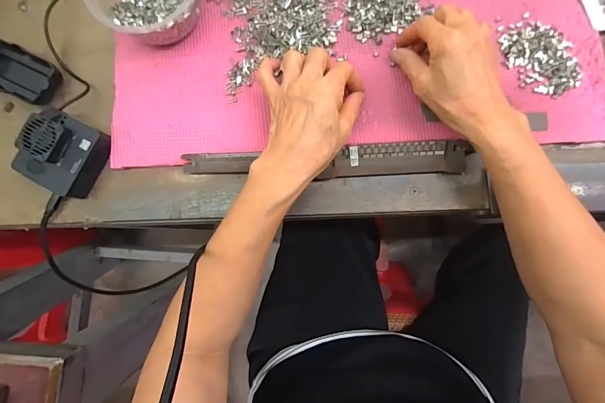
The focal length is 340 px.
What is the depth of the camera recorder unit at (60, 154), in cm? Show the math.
Endpoints: (19, 133), (100, 174)
Actual span ~ 9.8 cm
Span in pixels = sqrt((100 - 19)**2 + (174 - 133)**2) = 91 px
Distance = focal length * actual span / span in pixels = 340 * 9.8 / 91 = 36.6 cm
